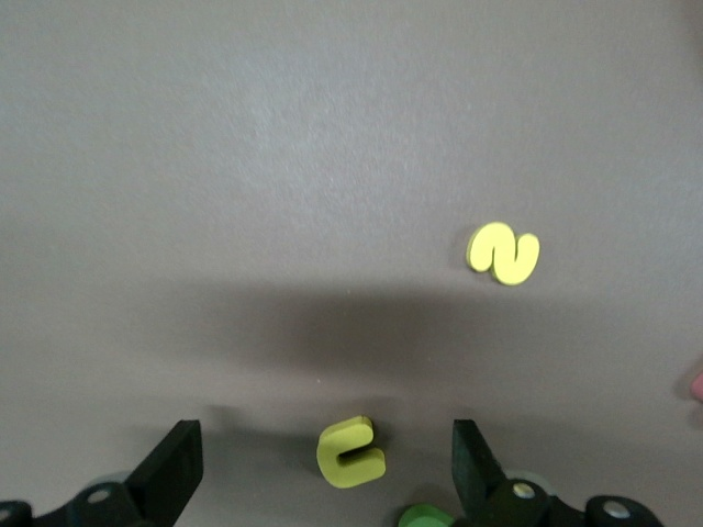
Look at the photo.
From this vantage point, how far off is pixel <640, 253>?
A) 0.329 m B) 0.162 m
B
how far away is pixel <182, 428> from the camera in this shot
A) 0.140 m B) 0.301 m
A
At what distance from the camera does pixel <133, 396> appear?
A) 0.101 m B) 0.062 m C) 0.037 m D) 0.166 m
D
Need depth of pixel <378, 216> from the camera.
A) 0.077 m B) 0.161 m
B
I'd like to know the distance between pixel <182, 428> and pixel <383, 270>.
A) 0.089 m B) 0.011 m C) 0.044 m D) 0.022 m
A
